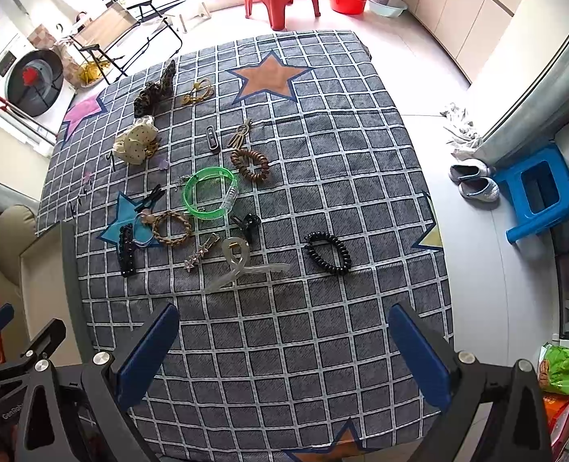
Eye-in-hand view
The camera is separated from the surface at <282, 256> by 30.4 centimetres.
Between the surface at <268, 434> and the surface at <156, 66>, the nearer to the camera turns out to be the surface at <268, 434>.
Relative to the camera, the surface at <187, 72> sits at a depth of 40.7 centimetres.
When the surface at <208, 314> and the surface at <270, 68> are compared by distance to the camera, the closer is the surface at <208, 314>.
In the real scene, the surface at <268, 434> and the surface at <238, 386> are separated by 8.4 centimetres, point to point.
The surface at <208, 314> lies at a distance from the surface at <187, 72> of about 45.5 centimetres.
